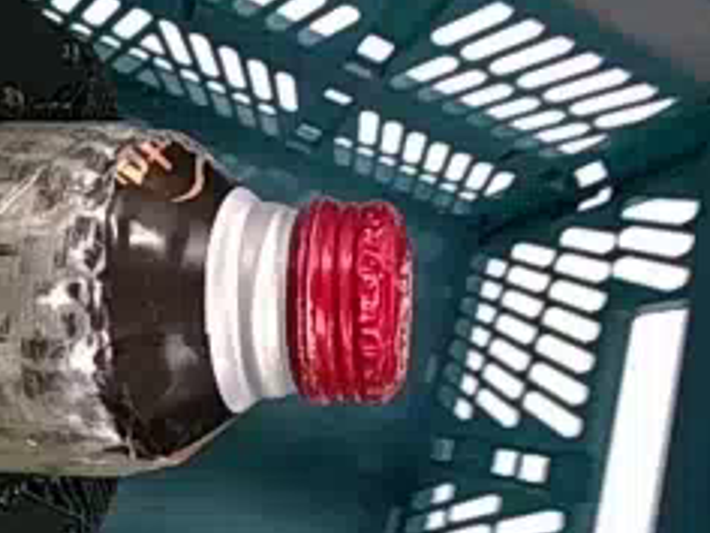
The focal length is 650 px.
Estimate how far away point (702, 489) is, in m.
0.203
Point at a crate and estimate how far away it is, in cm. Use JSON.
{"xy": [597, 94], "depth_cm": 25.4}
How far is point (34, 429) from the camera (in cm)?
12.5
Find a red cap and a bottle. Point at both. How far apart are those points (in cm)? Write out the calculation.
Red cap: pixel (350, 299), depth ≈ 12.7 cm
Bottle: pixel (79, 299), depth ≈ 11.7 cm
Difference across the image ≈ 4.9 cm
Depth difference = 12.7 − 11.7 = 1.0 cm
Total distance = √(difference across the image² + depth difference²) = √(4.9² + 1.0²) = 5.0 cm
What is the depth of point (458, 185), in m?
0.368
